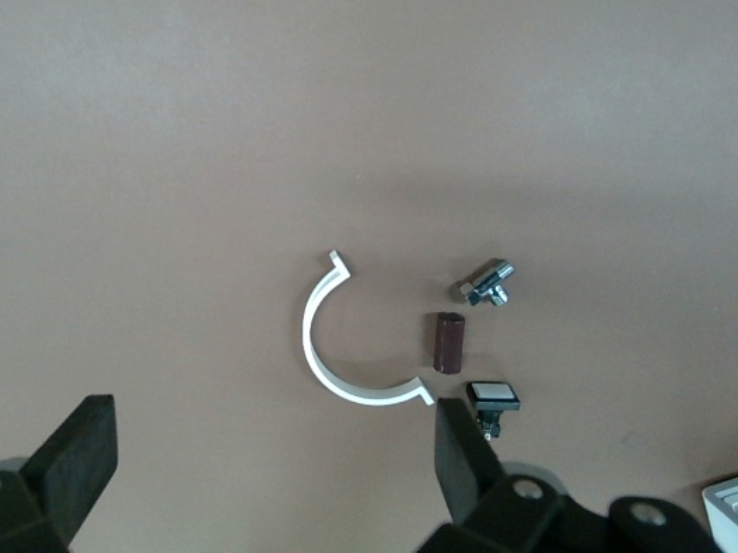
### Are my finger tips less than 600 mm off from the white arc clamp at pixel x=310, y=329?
Yes.

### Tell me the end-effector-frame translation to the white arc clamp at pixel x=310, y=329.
Right: 10 mm, down: 92 mm, forward: 425 mm.

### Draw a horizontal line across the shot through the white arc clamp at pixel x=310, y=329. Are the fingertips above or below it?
Below.

